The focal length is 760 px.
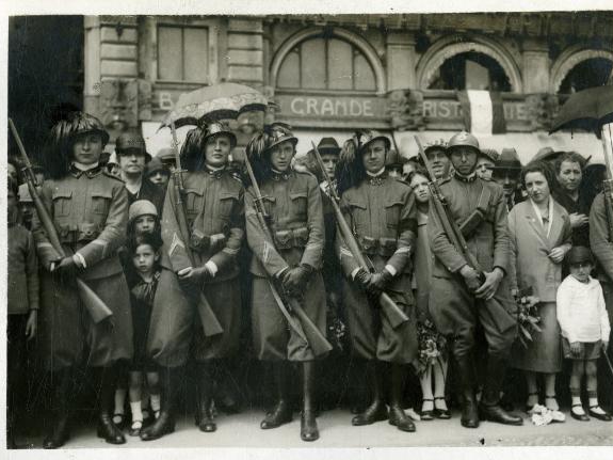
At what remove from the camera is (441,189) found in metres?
6.08

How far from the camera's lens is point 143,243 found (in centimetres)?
588

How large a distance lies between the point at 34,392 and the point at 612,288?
467 centimetres

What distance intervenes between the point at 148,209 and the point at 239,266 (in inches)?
32.6

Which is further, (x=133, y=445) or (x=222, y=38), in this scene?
(x=222, y=38)

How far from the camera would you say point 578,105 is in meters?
6.70

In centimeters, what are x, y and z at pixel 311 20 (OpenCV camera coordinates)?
(5, -189, 691)

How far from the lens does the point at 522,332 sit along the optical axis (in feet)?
20.0

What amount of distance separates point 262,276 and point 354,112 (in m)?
2.56

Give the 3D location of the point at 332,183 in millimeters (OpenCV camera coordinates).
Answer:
(207, -380, 6179)

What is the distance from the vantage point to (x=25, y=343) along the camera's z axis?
5873 millimetres

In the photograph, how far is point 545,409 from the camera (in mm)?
6027

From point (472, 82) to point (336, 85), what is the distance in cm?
226

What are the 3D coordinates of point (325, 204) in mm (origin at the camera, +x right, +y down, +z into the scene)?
(156, -207, 6179)

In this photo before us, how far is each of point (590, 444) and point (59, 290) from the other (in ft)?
13.9

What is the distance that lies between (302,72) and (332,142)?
2.00 metres

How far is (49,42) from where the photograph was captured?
641 cm

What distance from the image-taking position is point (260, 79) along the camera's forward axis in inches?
314

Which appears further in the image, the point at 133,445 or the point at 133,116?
the point at 133,116

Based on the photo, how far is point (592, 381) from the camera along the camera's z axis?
6.06m

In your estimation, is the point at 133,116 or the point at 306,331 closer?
the point at 306,331
